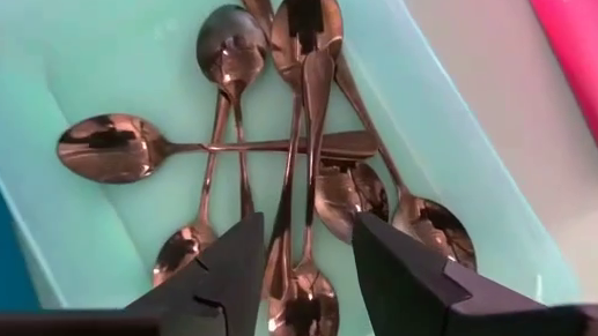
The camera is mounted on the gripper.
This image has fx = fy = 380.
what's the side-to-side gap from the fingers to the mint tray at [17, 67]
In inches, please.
6.8in to the left to line up with the mint tray at [17, 67].
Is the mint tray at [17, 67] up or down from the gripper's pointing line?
In the end effector's frame, pointing straight at the mint tray at [17, 67] requires the gripper to move up.
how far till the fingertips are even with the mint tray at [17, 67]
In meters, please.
0.140m along the approach axis.
